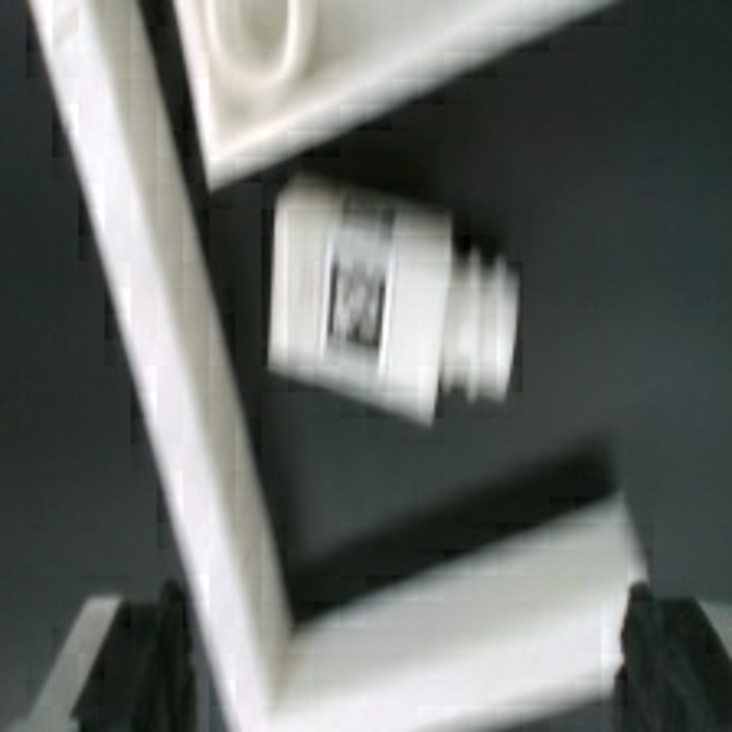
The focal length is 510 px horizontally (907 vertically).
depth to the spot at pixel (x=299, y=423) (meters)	0.22
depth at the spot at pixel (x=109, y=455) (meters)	0.24
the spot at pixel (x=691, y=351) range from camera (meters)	0.20
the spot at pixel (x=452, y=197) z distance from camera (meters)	0.20
